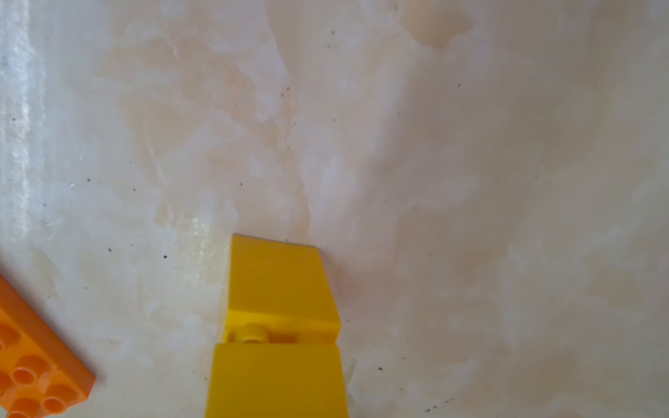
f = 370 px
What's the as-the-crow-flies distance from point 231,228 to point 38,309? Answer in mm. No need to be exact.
79 mm.

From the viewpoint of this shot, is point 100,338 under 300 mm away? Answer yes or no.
Yes.

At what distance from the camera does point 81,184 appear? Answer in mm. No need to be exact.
107 mm.

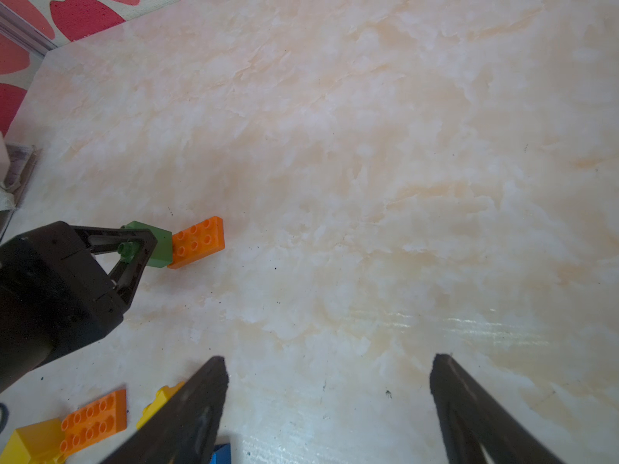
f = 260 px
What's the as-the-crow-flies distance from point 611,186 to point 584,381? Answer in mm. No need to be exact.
116 mm.

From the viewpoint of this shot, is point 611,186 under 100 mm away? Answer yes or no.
No.

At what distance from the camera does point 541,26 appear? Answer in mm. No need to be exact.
201 mm.

